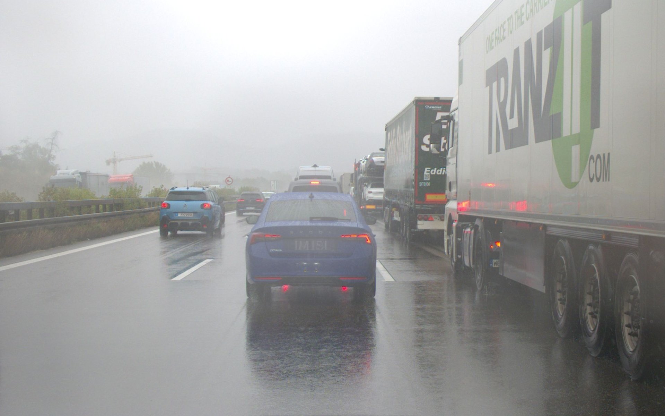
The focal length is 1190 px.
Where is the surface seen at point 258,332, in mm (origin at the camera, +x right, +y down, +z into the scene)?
(-929, 1555, 14943)

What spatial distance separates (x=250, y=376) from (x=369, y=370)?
1.50 m

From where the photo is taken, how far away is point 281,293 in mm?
14970

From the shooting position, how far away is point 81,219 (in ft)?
113

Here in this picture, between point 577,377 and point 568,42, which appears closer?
point 577,377

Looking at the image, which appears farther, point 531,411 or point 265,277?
point 265,277

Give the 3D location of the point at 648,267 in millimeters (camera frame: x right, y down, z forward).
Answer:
(1687, 316, 6350)

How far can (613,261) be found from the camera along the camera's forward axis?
625 centimetres

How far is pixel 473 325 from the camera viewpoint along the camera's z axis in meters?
30.9

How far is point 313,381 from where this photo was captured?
586 inches

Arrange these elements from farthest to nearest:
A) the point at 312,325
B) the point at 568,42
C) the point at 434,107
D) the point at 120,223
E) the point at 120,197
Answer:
1. the point at 120,197
2. the point at 120,223
3. the point at 434,107
4. the point at 312,325
5. the point at 568,42

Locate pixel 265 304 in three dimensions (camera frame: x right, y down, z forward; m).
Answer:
(-0.87, 1.24, 15.40)

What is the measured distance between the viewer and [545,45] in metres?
12.6

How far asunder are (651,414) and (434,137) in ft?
82.6

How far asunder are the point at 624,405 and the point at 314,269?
354 inches

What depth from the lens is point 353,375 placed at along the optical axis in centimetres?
1486

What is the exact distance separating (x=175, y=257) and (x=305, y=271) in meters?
22.7

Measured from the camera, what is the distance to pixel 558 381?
6289mm

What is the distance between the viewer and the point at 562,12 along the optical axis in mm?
11942

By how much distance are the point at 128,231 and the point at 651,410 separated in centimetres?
3517

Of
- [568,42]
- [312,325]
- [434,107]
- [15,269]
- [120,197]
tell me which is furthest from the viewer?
[120,197]

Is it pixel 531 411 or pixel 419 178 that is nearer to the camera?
pixel 531 411

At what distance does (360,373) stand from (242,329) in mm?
1576
